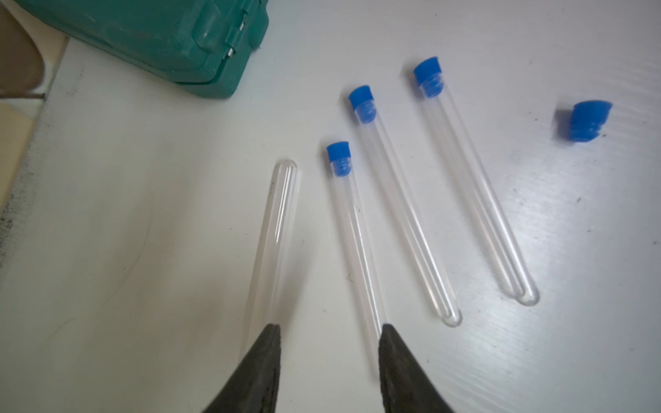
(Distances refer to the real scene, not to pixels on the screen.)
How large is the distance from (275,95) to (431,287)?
17.5 centimetres

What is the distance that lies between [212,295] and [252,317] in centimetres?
3.6

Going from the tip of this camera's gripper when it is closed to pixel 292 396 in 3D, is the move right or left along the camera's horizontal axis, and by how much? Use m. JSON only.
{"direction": "left", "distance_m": 0.027}

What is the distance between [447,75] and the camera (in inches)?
6.45

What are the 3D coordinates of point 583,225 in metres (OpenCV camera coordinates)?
(0.163, 0.011, 0.147)

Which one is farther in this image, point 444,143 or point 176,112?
point 176,112

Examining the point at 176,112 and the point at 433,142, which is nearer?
the point at 433,142

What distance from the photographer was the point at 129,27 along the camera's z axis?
0.450 ft

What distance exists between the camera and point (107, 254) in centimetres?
19.2

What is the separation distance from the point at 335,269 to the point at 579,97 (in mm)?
196

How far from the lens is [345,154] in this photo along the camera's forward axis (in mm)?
161

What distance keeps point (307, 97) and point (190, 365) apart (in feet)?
0.697

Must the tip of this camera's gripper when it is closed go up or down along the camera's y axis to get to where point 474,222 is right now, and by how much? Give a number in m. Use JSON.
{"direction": "up", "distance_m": 0.041}

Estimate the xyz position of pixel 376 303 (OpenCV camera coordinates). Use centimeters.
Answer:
(3.3, 6.3, 16.1)

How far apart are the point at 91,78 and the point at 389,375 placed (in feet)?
1.016

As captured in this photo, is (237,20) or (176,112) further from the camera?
(176,112)

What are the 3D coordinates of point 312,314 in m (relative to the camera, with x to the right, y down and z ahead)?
(-0.013, 0.073, 0.166)

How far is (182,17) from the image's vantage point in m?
0.133

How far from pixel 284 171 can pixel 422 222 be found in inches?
4.16

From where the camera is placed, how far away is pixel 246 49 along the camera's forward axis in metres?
0.170

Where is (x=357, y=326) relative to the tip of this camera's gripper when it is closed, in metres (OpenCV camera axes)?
(0.020, 0.028, 0.066)

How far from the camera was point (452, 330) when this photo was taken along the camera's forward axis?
0.153m

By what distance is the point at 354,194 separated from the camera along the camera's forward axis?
0.167 m

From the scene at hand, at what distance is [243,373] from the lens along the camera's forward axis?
6.7 centimetres

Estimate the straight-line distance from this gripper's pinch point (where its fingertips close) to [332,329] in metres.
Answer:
0.075
